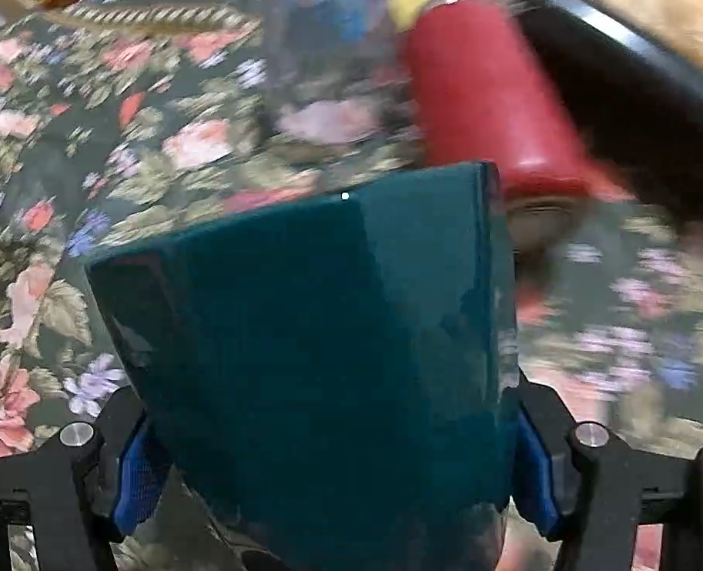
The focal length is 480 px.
Prompt: Compute the depth of pixel (476, 236) in camera coordinates.
(A) 9.9 cm (B) 6.7 cm (C) 4.5 cm
Response: (B) 6.7 cm

Prompt: What's the camera depth reading for pixel (276, 98)?
(A) 12.0 cm (B) 21.8 cm (C) 39.5 cm
Response: (B) 21.8 cm

Prompt: Measure how much further back pixel (554, 348) is relative to pixel (488, 489).
(A) 9.6 cm (B) 5.1 cm
Response: (A) 9.6 cm

Prompt: Tell me the distance between the camera and pixel (180, 405).
(A) 20.5 cm (B) 14.5 cm (C) 7.2 cm (D) 10.2 cm
Response: (C) 7.2 cm

Prompt: From this vantage point, how far off is pixel (381, 475)?
(A) 4.1 cm (B) 7.0 cm
Response: (B) 7.0 cm

Prompt: Distance from camera to pixel (452, 284): does it exceed 10 cm?
(A) Yes (B) No
Response: (B) No

